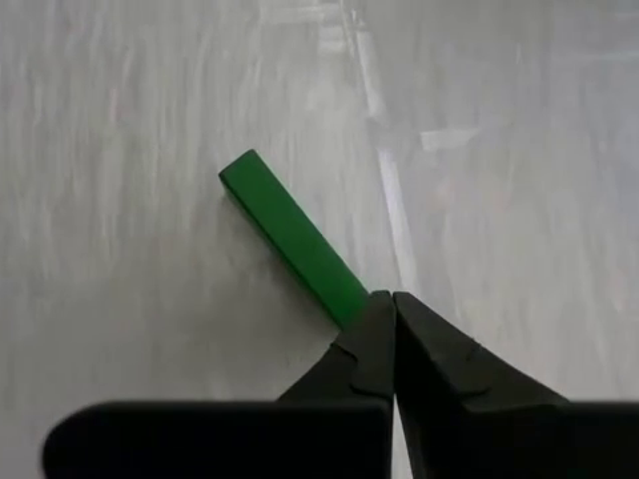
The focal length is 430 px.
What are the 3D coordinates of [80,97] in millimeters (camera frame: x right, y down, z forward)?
(-88, -53, 165)

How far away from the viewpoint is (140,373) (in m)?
0.154

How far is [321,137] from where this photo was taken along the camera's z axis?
0.171 meters

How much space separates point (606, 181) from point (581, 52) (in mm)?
60

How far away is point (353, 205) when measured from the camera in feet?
0.554

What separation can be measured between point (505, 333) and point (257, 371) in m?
0.097

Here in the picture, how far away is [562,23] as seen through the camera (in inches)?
7.43

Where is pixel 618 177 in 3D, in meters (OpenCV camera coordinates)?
(0.131, -0.027, 0.182)

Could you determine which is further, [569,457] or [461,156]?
[461,156]

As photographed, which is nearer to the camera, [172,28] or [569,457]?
[569,457]

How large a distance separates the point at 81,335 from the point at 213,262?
2.00 inches

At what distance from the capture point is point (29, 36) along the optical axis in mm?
166

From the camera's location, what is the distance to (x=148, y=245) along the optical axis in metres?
0.160

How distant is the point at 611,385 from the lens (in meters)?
0.170

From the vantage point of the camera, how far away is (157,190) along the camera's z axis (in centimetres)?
16.3

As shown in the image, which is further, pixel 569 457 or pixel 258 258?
pixel 258 258

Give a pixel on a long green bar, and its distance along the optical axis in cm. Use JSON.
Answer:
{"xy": [290, 240], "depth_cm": 14.8}

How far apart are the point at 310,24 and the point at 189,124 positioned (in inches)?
2.53
